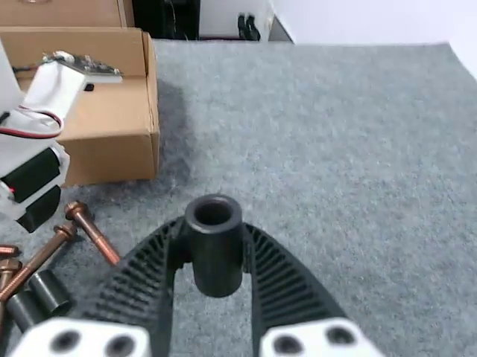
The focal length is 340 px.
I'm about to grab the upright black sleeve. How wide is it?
It measures about 2 cm.

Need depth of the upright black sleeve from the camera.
11 cm, roughly.

